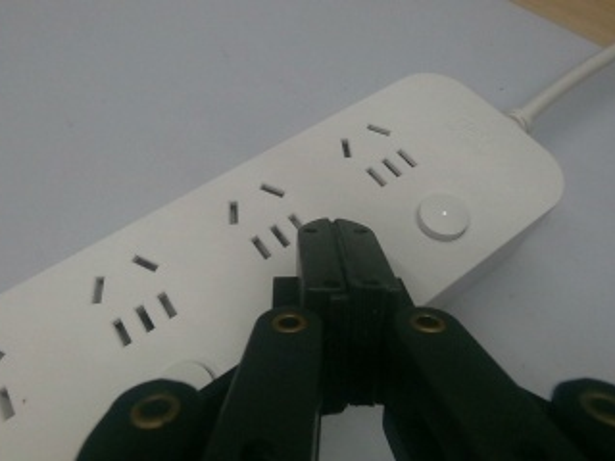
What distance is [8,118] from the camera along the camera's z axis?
17.8cm

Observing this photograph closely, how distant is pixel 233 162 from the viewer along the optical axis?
0.560ft

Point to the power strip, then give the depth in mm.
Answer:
(168, 279), 111 mm

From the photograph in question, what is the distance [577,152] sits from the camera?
18.0cm

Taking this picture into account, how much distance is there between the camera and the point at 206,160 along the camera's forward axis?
171 millimetres

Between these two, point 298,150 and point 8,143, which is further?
point 8,143

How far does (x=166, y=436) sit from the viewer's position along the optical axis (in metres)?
0.05

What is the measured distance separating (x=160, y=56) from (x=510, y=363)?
19.9cm

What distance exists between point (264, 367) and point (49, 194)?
0.466ft

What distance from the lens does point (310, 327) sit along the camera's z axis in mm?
69

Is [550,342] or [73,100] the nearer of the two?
[550,342]

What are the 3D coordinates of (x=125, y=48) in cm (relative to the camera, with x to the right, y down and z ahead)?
(-9.1, -9.1, 20.3)

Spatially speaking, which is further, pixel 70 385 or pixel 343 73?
pixel 343 73

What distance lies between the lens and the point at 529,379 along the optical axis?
0.438ft

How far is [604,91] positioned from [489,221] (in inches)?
5.04

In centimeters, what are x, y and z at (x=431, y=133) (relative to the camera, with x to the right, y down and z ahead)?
(4.1, -3.2, 14.0)

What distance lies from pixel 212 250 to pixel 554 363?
0.371ft

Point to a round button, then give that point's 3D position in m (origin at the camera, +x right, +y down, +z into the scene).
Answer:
(442,214), at (0.039, -0.005, 0.123)

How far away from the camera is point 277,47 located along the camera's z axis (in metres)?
0.21
